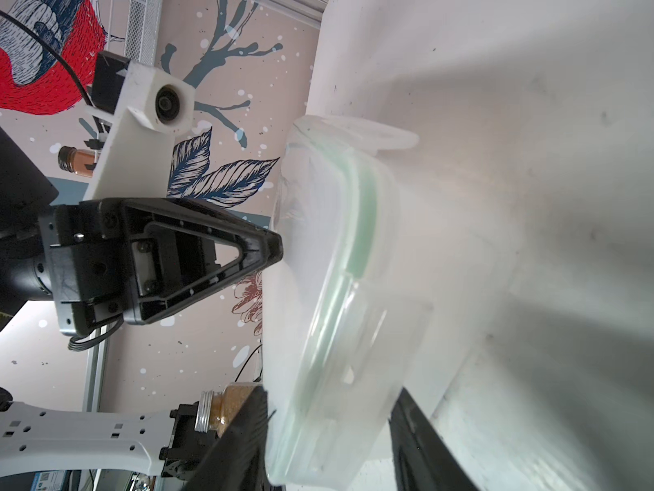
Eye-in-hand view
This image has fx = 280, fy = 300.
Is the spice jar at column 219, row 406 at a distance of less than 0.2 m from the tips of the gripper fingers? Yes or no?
No
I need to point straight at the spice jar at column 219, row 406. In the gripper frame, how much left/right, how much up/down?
0.134 m left, then 0.239 m down
